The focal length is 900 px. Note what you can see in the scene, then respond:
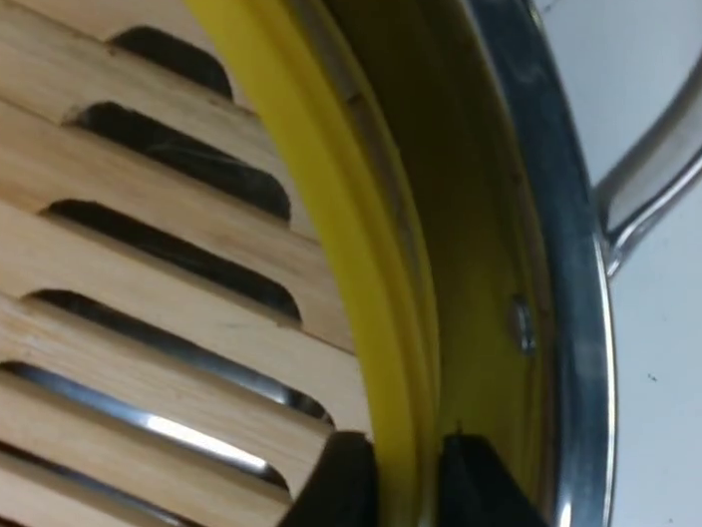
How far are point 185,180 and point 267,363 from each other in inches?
1.27

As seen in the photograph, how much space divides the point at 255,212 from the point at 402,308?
0.147 ft

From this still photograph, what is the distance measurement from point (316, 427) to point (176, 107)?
5.6cm

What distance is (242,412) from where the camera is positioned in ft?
0.493

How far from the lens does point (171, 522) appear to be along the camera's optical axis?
0.523ft

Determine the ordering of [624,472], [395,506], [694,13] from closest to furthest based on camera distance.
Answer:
[395,506]
[694,13]
[624,472]

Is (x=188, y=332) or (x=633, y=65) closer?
(x=188, y=332)

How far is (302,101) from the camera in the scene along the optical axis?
3.98 inches

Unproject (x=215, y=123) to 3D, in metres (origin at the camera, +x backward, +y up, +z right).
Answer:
(-0.139, 0.021, -0.021)

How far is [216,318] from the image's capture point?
14.7 centimetres

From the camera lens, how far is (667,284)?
0.189 meters

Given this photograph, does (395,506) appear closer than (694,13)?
Yes

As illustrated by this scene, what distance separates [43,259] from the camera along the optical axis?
0.148m

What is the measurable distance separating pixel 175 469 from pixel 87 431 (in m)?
0.016

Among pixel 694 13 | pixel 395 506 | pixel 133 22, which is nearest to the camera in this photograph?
pixel 395 506

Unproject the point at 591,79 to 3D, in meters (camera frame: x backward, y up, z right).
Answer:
(-0.183, 0.038, 0.049)

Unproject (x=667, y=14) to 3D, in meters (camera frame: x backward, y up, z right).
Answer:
(-0.179, 0.050, 0.063)

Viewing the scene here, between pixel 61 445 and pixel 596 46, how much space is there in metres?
0.127

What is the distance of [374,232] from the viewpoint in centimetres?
10.4

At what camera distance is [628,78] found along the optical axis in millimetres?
182

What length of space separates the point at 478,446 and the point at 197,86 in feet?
0.229

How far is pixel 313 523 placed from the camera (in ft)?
0.296

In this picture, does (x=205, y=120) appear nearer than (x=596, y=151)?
Yes
